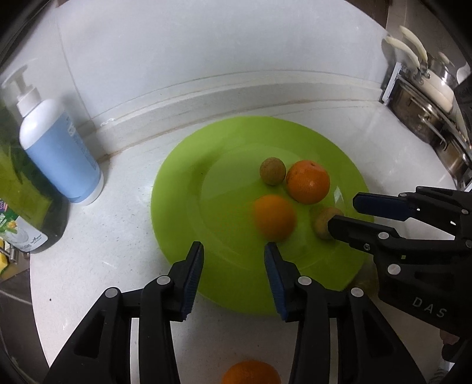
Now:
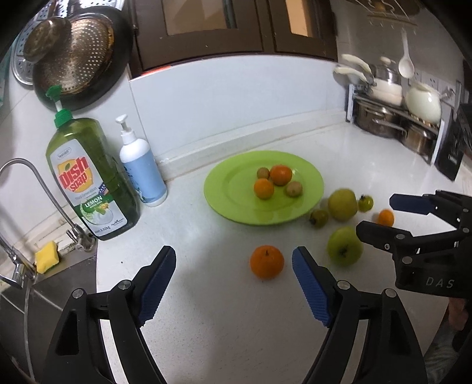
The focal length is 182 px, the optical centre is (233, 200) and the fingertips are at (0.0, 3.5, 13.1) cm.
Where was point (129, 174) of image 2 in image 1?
[37, 166]
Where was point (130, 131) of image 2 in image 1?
[28, 92]
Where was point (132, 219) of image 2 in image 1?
[55, 231]
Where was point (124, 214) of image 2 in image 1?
[39, 229]
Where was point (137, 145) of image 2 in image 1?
[37, 115]
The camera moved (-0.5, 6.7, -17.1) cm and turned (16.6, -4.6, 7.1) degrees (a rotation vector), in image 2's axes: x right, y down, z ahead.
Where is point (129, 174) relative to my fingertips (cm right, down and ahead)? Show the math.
In image 1: (37, 166)
Lens distortion: large, but it mostly cancels out here
With the camera's turn undone = (37, 166) rotated by (-16.6, 4.6, -7.1) degrees = (66, 242)
Parallax in y = 242 - 174 = 68 px
Pixels from centre = 242 - 200 = 42 px
Depth = (focal length · move down - pixels from centre · move ahead) / parallax = (182 · 6.7 - 42 · (-17.1)) / 68 = (1219.4 - (-718.2)) / 68 = 1937.6 / 68 = 28.5 cm
Right of the camera ≈ -18.6 cm
Down from the camera ≈ -4.7 cm
Offset = (right, down, depth) - fingertips = (-18.6, -4.7, 28.5) - (0.0, 3.5, 13.1) = (-18.6, -8.2, 15.4) cm
Between the fingers? no
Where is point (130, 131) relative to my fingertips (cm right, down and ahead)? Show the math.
In image 1: (28, 92)
Lens distortion: too large to triangulate
Estimated depth ≈ 25.8 cm
Right of the camera ≈ -17.7 cm
Down from the camera ≈ -11.9 cm
Offset = (right, down, depth) - fingertips = (-17.7, -11.9, 25.8) - (0.0, 3.5, 13.1) = (-17.7, -15.4, 12.7) cm
Between the fingers? no
